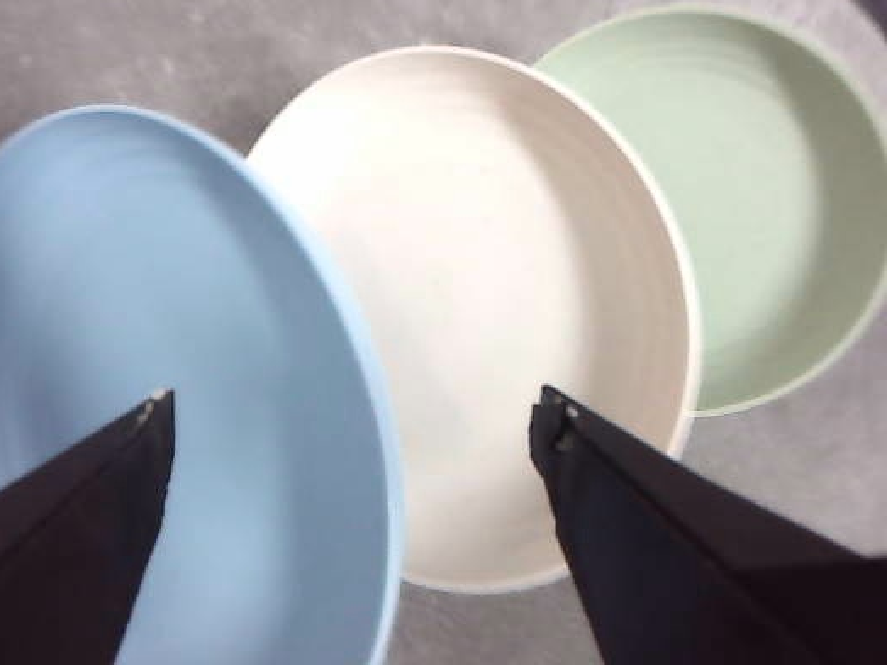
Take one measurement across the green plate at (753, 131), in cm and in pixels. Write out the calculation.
Physical span ≈ 18.1 cm
Opposite edges: (668, 9), (830, 360)
Apparent span = √((830 − 668)² + (360 − 9)²) = 387 px
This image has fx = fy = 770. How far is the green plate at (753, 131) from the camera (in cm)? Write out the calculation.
Depth = focal length × physical span ÷ apparent span = 770 × 18.1 ÷ 387 = 36.0 cm
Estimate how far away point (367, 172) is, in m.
0.325
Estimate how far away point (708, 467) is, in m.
0.447
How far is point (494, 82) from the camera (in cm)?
28.1
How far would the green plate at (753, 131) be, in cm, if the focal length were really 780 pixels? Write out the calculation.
Depth = focal length × physical span ÷ apparent span = 780 × 18.1 ÷ 387 = 36.5 cm
